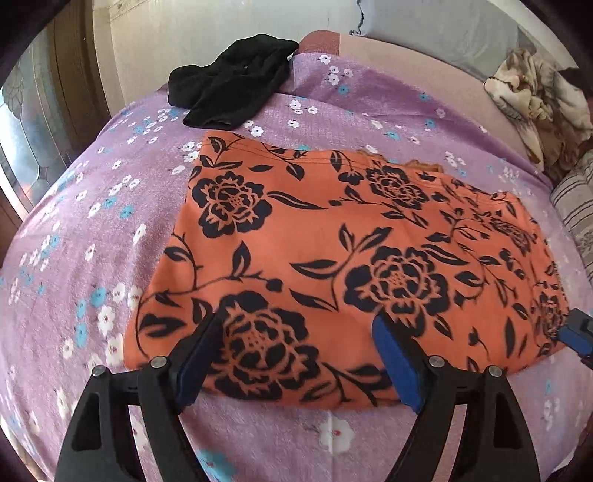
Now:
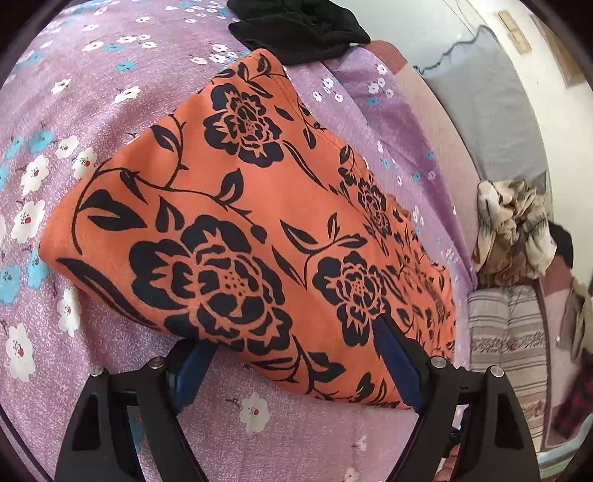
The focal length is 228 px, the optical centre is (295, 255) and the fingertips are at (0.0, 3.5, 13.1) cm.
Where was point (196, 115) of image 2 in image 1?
[190, 221]
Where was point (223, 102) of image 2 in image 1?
[203, 198]
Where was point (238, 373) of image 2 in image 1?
[303, 406]
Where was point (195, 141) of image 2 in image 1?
[199, 242]
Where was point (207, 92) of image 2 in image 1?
[189, 197]
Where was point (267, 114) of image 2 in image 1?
[246, 180]
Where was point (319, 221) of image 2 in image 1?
[329, 241]
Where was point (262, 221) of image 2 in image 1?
[274, 273]
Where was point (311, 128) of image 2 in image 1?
[293, 160]
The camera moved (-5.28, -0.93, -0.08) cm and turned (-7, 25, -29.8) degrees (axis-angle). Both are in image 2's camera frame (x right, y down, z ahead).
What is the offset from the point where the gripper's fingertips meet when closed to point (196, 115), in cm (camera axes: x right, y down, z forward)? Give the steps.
In image 1: (190, 221)
Lens distortion: too large to triangulate
Depth by eye ≈ 11.6 cm
Right of the camera ≈ -6.4 cm
Down from the camera ≈ -9.0 cm
From the fingertips = (right, down, depth) − fingertips = (-6.4, -9.0, 11.6) − (0.0, 3.5, 13.1) = (-6.4, -12.5, -1.5) cm
Would closing now pinch that exact spot? no
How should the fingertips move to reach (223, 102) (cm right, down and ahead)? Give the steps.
In image 1: (203, 198)
Lens distortion: too large to triangulate
Depth by eye ≈ 13.0 cm
Right of the camera ≈ -5.1 cm
Down from the camera ≈ -10.9 cm
From the fingertips = (right, down, depth) − fingertips = (-5.1, -10.9, 13.0) − (0.0, 3.5, 13.1) = (-5.1, -14.4, -0.1) cm
Would closing now pinch that exact spot? no
